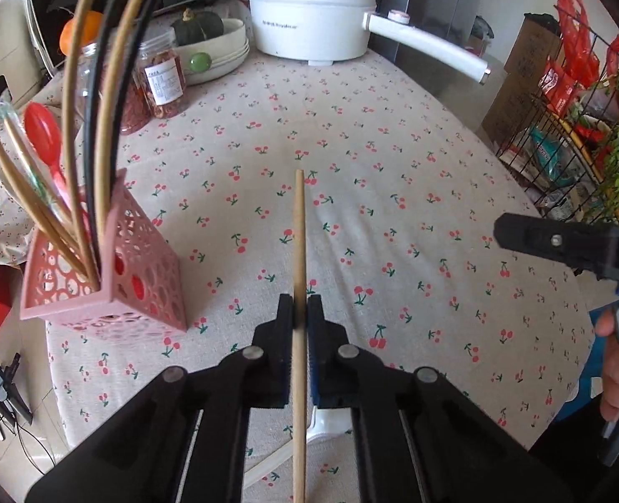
[request] Compared with the spot at pixel column 465, row 106, is the spot at pixel column 207, row 83 closer to the camera?
[reply] Yes.
[request] Compared with the spot at pixel column 445, row 59, is the spot at pixel column 114, row 81 closer to the camera?
[reply] Yes.
[request] Compared with the spot at pixel column 488, row 129, is the spot at pixel column 276, row 63 closer to the camera?
[reply] Yes.
[request] How far apart, point to point, are the spot at pixel column 279, row 339 and the spot at pixel column 445, row 59?
[reply] Somewhere around 41.6 cm.
[request] Let me know the depth of the spot at pixel column 279, row 339.
[reply] Its depth is about 8.4 cm.
[request] How much distance lies between the spot at pixel column 114, row 81 and the spot at pixel column 488, row 129, point to point?
[reply] That's roughly 123.4 cm.
